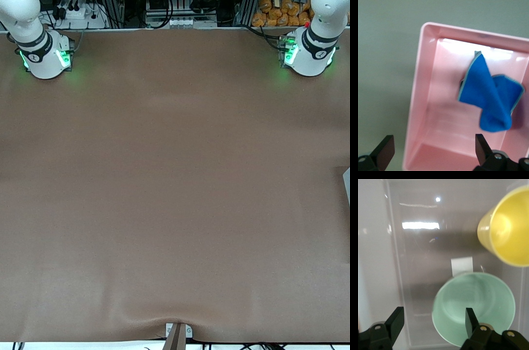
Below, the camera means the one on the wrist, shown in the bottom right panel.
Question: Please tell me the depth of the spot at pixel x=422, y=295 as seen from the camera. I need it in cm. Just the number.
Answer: 23.9

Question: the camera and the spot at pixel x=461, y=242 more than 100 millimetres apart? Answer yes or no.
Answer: yes

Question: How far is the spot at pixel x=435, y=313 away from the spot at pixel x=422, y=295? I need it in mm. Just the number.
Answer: 44

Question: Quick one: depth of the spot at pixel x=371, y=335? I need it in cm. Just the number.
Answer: 10.1

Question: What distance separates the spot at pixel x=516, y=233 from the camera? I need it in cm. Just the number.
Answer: 20.5

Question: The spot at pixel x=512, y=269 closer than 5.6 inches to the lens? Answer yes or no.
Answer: no

